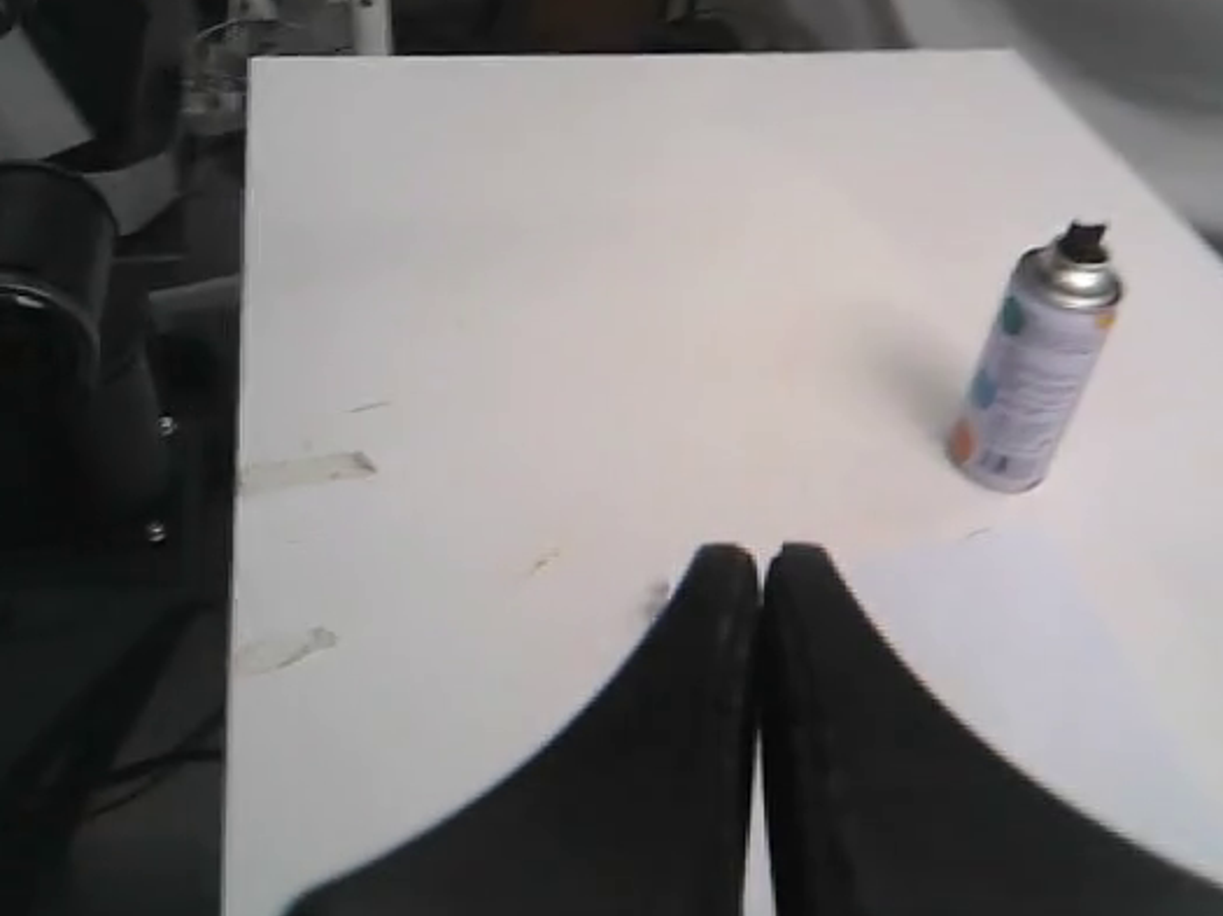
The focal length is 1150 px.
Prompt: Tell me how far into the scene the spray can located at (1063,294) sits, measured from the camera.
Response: 57.6 centimetres

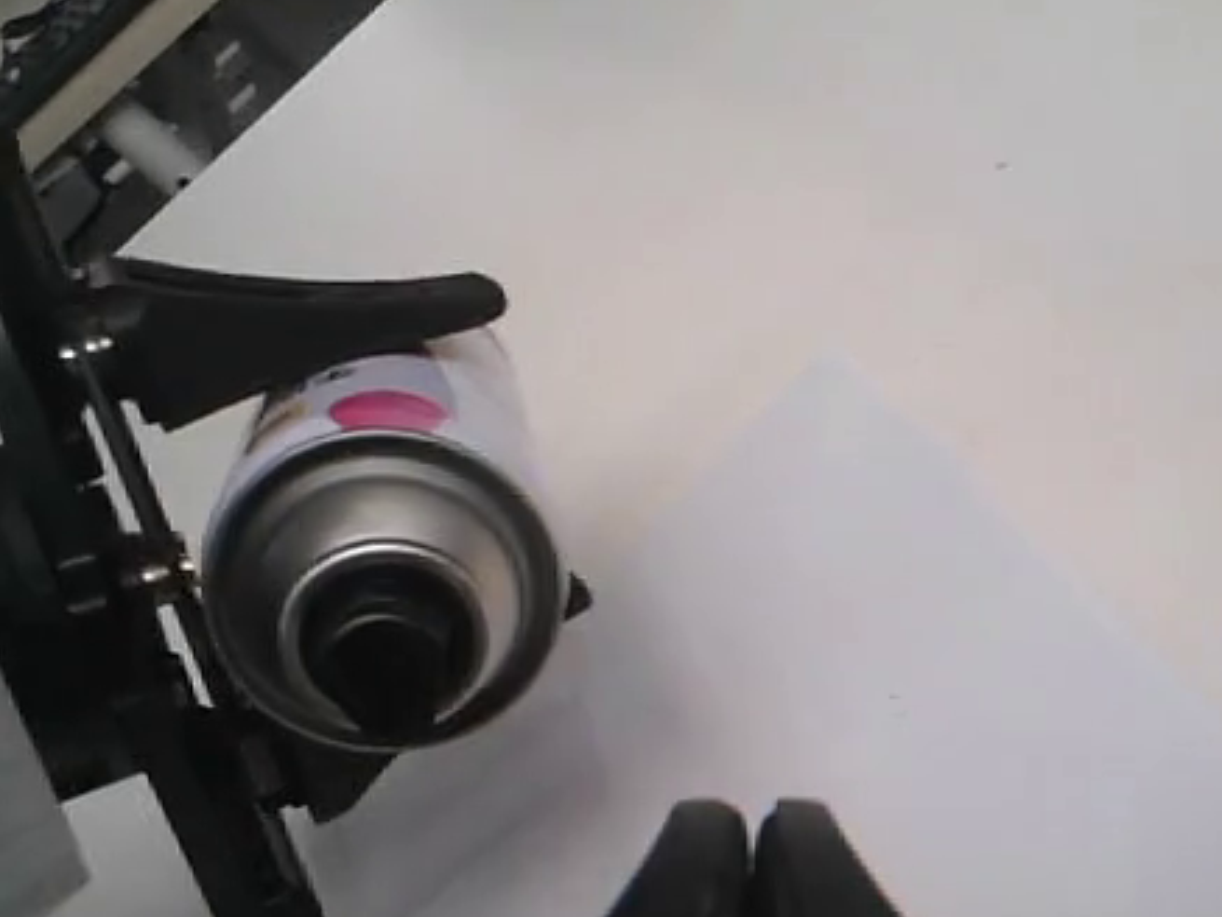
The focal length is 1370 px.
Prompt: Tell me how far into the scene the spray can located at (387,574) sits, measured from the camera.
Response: 24.1 centimetres

